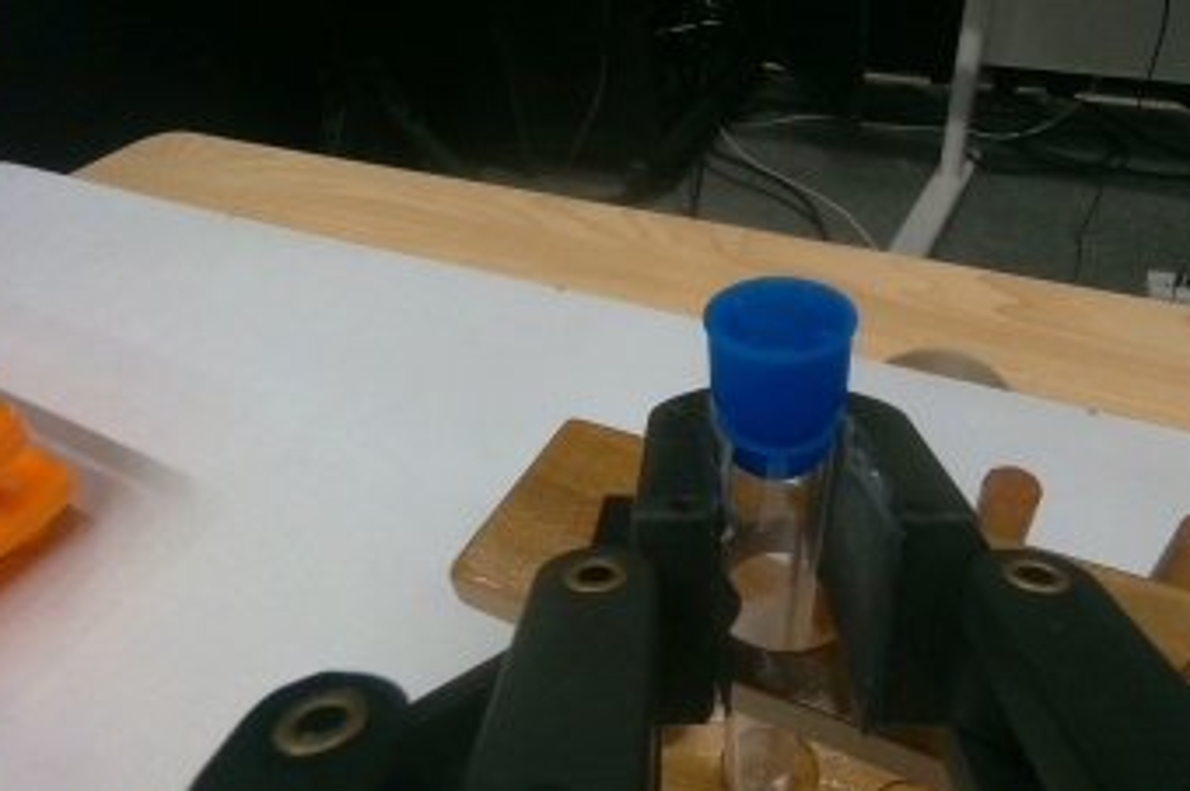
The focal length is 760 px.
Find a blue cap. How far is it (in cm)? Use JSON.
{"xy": [782, 320], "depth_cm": 7.3}
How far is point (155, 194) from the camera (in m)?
0.451
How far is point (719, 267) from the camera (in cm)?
34.9
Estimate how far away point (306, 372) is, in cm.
28.5
